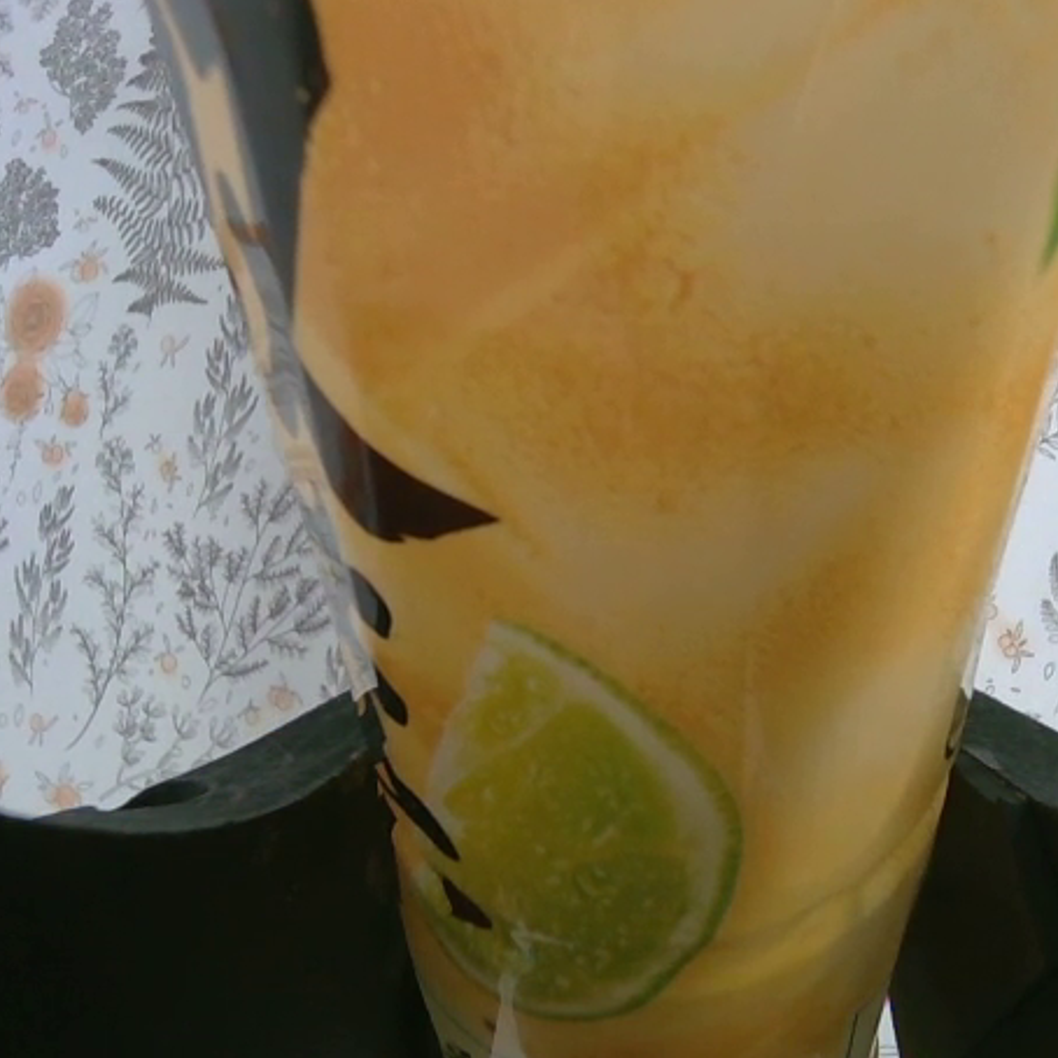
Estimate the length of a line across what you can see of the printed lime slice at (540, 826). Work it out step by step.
Physical span ≈ 2.6 cm
Opposite edges: (435, 774), (721, 917)
Apparent span = √((721 - 435)² + (917 - 774)²) = 320 px
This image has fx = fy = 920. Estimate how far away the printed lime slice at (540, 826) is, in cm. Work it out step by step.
Depth = focal length · physical span / apparent span = 920 · 2.6 / 320 = 7.5 cm
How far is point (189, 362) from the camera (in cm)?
45.8
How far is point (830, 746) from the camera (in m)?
0.07
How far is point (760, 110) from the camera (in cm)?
4.7
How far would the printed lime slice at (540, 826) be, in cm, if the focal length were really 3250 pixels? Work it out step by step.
Depth = focal length · physical span / apparent span = 3250 · 2.6 / 320 = 26.4 cm
